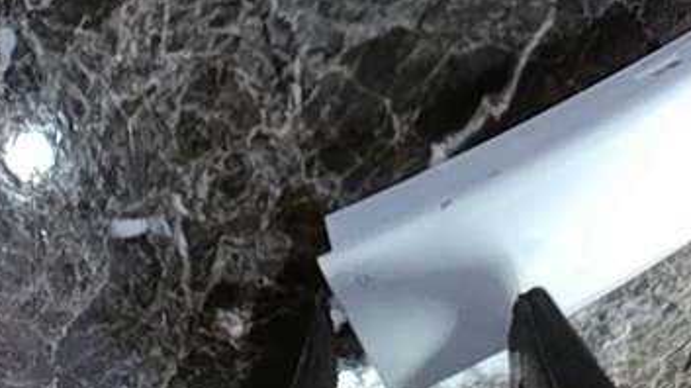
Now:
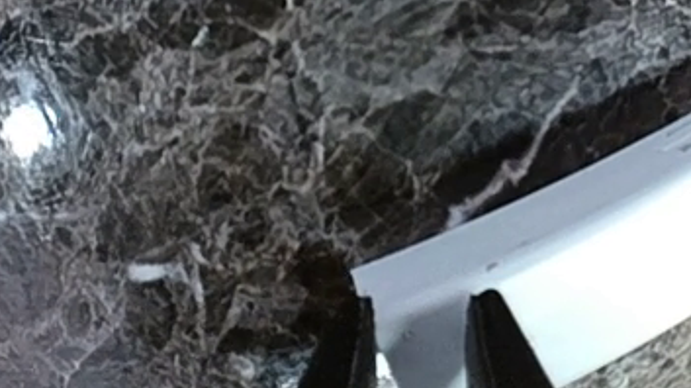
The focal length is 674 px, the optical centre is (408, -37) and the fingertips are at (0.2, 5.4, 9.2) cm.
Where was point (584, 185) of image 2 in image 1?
[559, 116]
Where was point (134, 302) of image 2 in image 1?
[118, 260]
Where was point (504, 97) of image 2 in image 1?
[479, 30]
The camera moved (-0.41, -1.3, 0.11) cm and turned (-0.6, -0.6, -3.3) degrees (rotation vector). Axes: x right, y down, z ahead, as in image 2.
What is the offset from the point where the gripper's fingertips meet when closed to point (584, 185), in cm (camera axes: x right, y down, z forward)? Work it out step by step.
Same point in image 1: (559, 116)
Lens distortion: too large to triangulate
Estimated depth ≈ 11.4 cm
Right of the camera ≈ 3.2 cm
Down from the camera ≈ 4.0 cm
Offset = (right, down, depth) − fingertips = (3.2, 4.0, 11.4) − (0.2, 5.4, 9.2) = (3.0, -1.4, 2.2) cm
Would closing now pinch that exact spot? no
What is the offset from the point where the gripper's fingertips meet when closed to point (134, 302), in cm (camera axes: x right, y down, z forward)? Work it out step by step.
Same point in image 1: (118, 260)
Lens distortion: too large to triangulate
Estimated depth ≈ 10.9 cm
Right of the camera ≈ -5.2 cm
Down from the camera ≈ 6.4 cm
Offset = (right, down, depth) − fingertips = (-5.2, 6.4, 10.9) − (0.2, 5.4, 9.2) = (-5.4, 1.0, 1.7) cm
Would closing now pinch that exact spot? no
